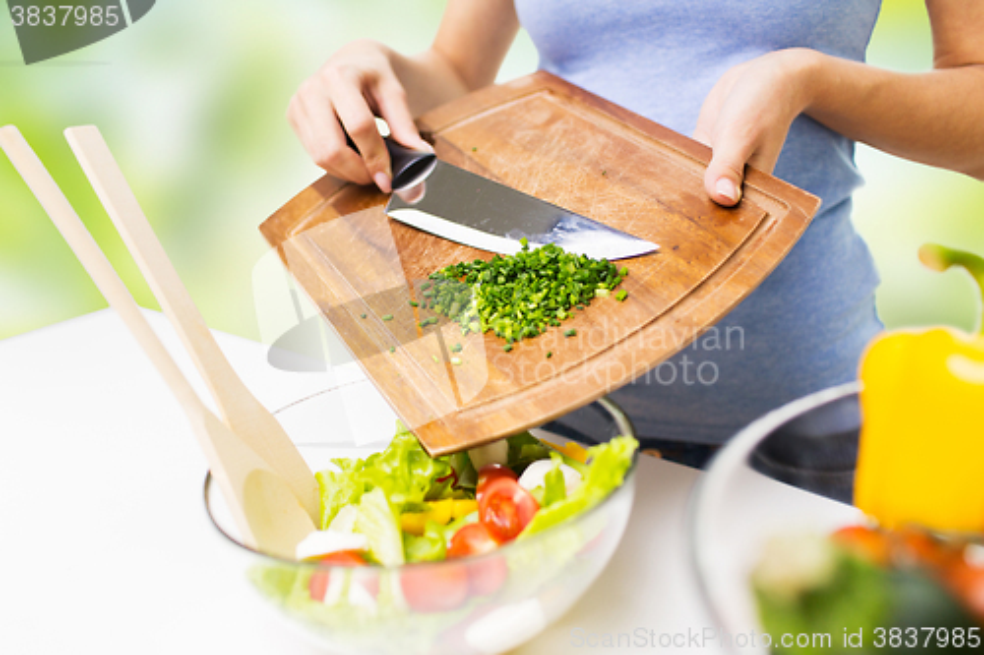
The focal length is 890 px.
[request] Is the wooden spatula near (191, 319) nearer the camera than the kitchen knife near (492, 211), or is it the reverse?
[reply] the wooden spatula
[request] Estimate the kitchen knife near (492, 211)'s real width, not how big it looks in the image. Report lengths in mm.
[reply] 51 mm
[request] From the image, estimate how long the chopped green onion near (520, 290) really is. Report lengths in mm.
[reply] 133 mm
